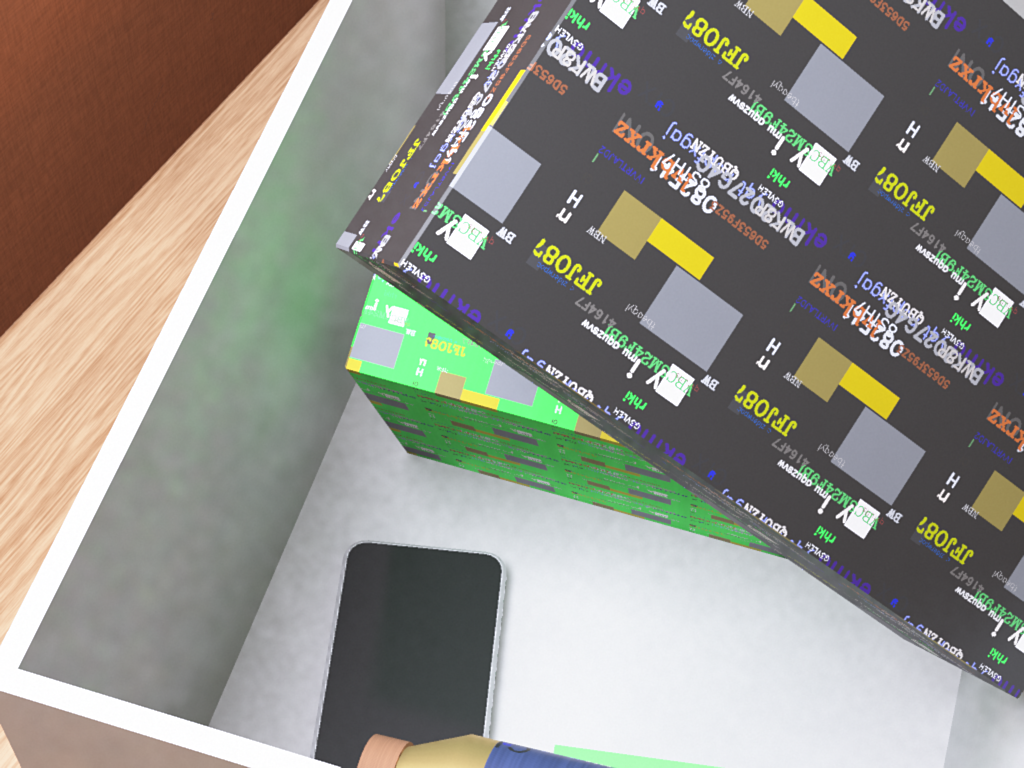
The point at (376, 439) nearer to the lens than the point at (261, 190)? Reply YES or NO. NO
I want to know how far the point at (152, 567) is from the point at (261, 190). That's roughly 132 mm.
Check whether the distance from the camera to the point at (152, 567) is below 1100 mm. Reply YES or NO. YES
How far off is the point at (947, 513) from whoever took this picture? Roughly 544 mm from the viewpoint.
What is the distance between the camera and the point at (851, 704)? I'd estimate 771 mm.
